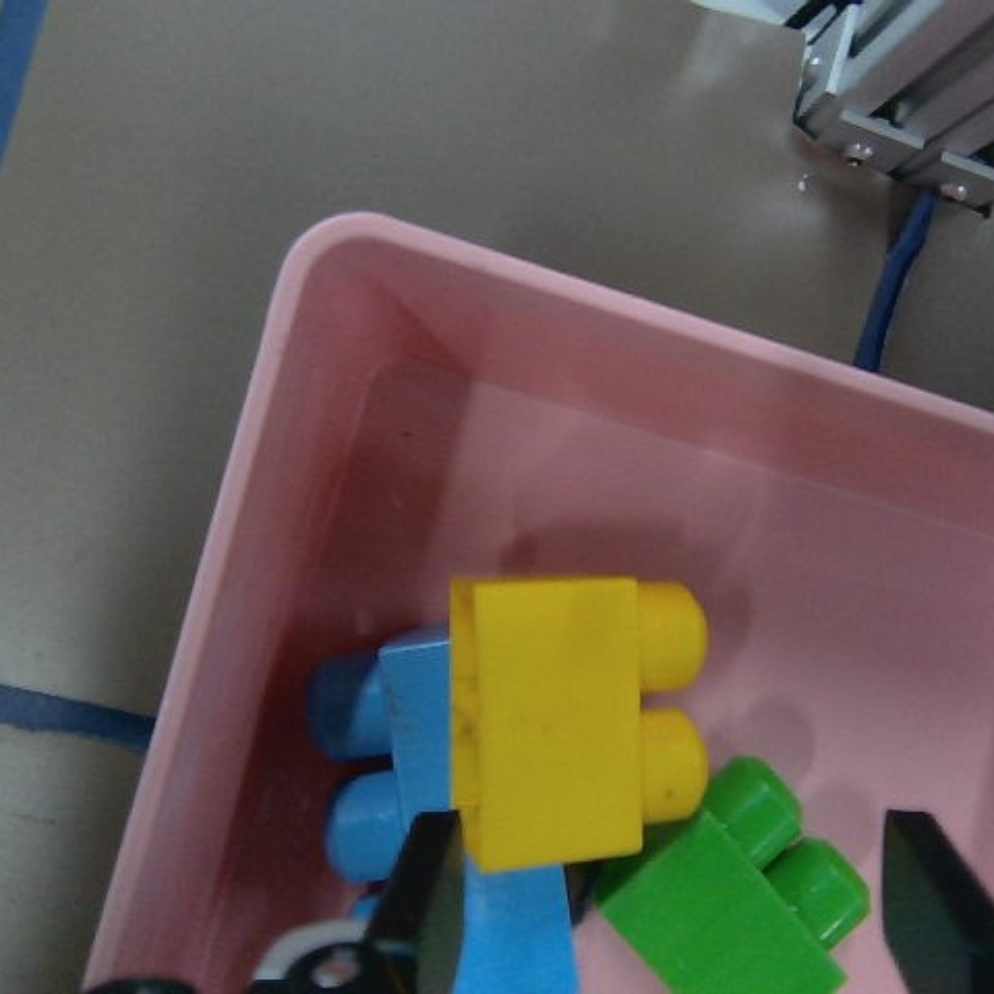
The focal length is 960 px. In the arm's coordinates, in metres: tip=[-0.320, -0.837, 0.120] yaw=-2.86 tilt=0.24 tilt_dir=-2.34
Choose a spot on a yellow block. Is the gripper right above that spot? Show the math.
Yellow block: at (566, 767)
Spot straight below the gripper: (612, 755)
Gap right in the image: about -0.011 m
Gap up in the image: about -0.001 m
Image right, in the arm's axes = (cos(yaw), sin(yaw)) = (cos(-2.86), sin(-2.86)) = (-0.961, -0.278)
Image up, in the arm's axes = (-sin(yaw), cos(yaw)) = (0.278, -0.961)
Move = gap right * image right + gap up * image up = -0.011 * (-0.961, -0.278) + (-0.001) * (0.278, -0.961) = (0.010, 0.004) m
New position = tip + move = (-0.320, -0.837) + (0.010, 0.004) = (-0.310, -0.833) m
Distance to move = sqrt(0.010^2 + 0.004^2) = 0.011 m
Lined up (within 0.02 m)? 0.011 < 0.02, so yes
